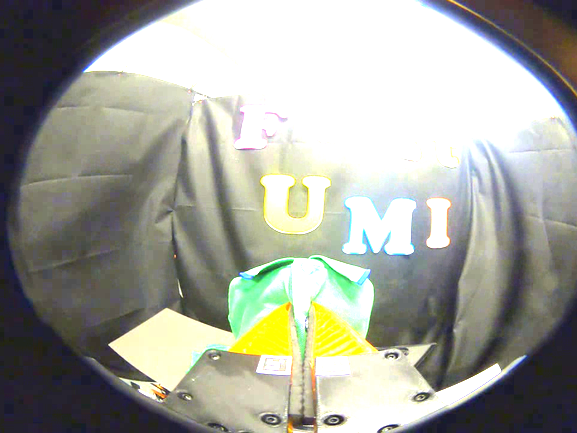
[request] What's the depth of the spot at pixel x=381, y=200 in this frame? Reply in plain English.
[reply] The z-distance from the camera to the spot at pixel x=381, y=200 is 84.5 cm.
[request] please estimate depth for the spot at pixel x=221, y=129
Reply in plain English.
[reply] The camera is separated from the spot at pixel x=221, y=129 by 91.7 cm.
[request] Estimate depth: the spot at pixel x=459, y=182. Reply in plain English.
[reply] The spot at pixel x=459, y=182 is at a depth of 81.0 cm.
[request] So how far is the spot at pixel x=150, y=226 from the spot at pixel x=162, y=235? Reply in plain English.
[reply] The distance from the spot at pixel x=150, y=226 to the spot at pixel x=162, y=235 is 8.6 cm.
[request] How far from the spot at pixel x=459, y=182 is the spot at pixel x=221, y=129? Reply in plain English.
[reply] The distance of the spot at pixel x=221, y=129 from the spot at pixel x=459, y=182 is about 138.9 cm.
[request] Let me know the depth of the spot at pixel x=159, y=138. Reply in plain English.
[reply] Looking through the camera, the spot at pixel x=159, y=138 is about 76.1 cm away.
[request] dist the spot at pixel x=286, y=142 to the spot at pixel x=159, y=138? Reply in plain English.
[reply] Going straight from the spot at pixel x=286, y=142 to the spot at pixel x=159, y=138 covers 67.1 cm.
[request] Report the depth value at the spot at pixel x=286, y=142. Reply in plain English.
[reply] From where the picture was taken, the spot at pixel x=286, y=142 is about 92.7 cm away.
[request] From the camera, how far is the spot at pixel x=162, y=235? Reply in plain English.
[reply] From the lens, the spot at pixel x=162, y=235 is about 83.6 cm away.
